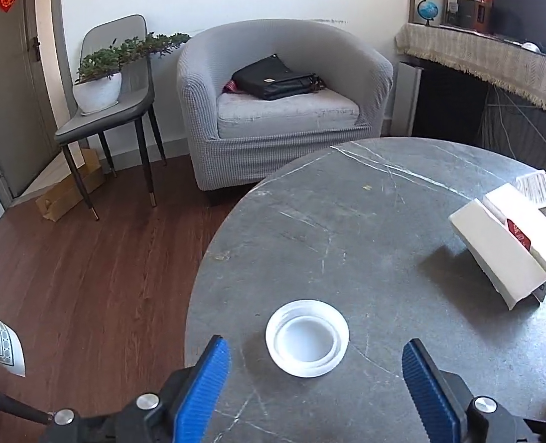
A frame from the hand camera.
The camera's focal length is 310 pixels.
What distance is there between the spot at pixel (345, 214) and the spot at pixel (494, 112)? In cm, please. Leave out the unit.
166.5
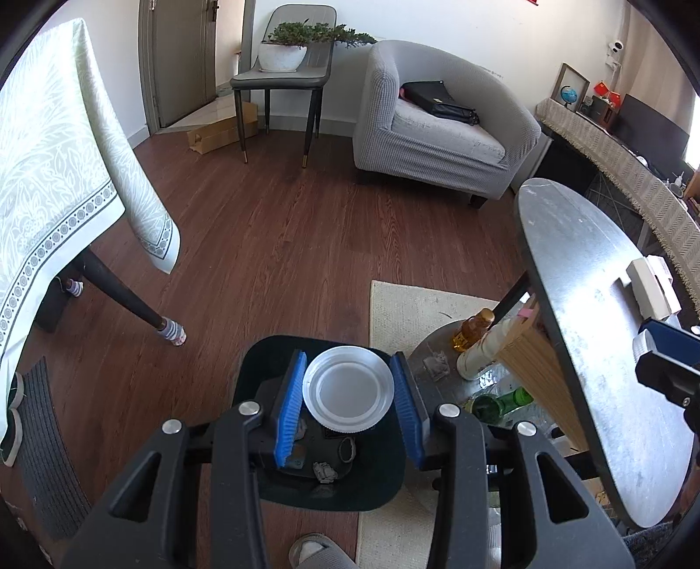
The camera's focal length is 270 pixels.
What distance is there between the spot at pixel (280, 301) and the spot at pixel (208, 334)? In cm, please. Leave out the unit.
21.6
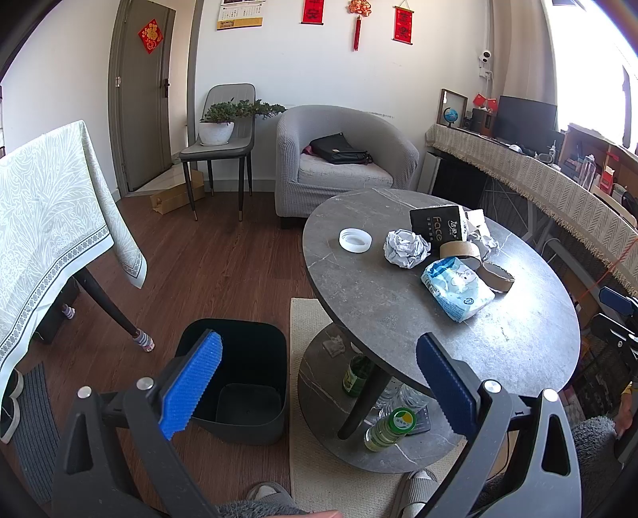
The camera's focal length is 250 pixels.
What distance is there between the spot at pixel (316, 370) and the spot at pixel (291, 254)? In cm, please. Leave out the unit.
68.8
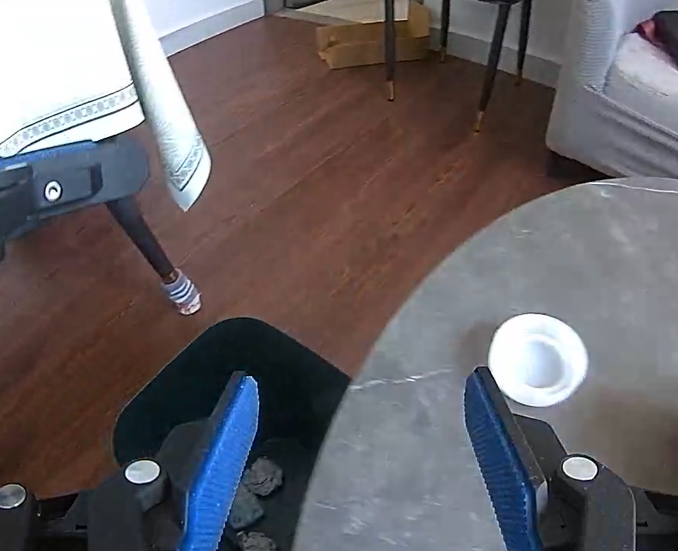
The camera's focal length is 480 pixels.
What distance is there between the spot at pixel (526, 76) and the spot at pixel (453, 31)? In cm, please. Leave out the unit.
33.0
